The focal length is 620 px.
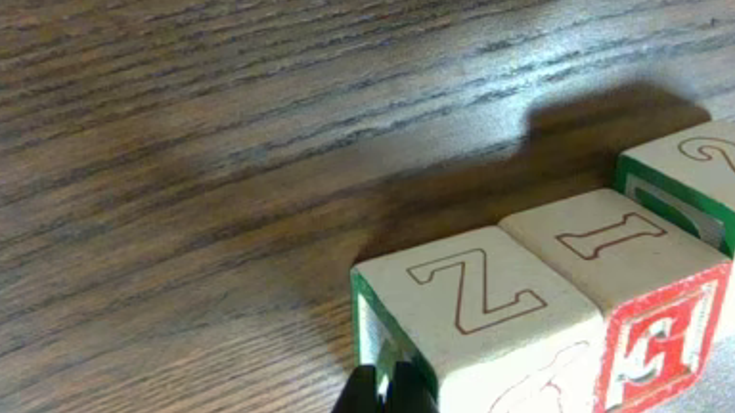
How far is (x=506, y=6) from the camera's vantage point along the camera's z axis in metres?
0.10

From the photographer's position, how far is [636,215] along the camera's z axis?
11.8 cm

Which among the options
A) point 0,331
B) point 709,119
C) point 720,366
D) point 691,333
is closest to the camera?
point 0,331

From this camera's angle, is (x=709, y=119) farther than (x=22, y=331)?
Yes

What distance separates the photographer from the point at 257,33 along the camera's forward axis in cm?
8.5

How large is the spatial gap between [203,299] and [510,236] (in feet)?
0.18

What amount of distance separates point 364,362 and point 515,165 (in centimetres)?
4.6

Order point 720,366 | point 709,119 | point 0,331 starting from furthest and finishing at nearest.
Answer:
point 720,366
point 709,119
point 0,331

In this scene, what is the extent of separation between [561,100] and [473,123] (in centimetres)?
2.0

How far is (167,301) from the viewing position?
0.10 meters

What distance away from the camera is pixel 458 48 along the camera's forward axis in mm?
99

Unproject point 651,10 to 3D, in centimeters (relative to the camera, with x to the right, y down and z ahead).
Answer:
(5.4, -3.7, 11.3)

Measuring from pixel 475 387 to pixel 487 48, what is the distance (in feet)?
0.18

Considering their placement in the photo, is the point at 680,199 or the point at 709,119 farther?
the point at 709,119

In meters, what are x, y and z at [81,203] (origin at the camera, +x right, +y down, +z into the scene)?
(-0.038, 0.000, 0.085)

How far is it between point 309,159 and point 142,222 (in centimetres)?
2.6

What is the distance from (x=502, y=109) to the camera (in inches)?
4.28

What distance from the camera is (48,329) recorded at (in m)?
0.09

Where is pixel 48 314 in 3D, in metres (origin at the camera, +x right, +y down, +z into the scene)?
(-0.045, 0.015, 0.090)

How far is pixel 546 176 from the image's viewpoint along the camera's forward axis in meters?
0.12

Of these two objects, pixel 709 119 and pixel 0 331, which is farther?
pixel 709 119

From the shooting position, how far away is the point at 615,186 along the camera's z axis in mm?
129
